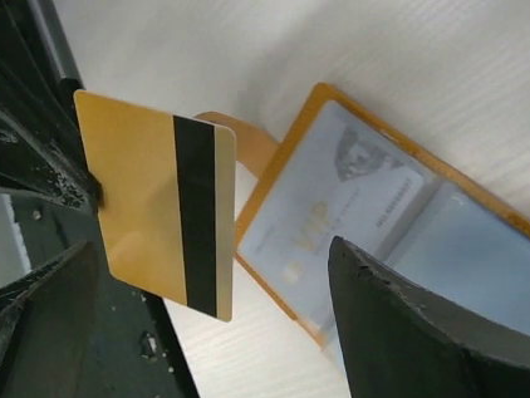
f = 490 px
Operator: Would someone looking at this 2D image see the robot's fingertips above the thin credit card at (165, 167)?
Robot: no
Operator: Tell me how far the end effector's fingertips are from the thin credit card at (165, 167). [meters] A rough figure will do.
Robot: 0.03
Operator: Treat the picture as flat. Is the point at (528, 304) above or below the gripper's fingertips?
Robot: below
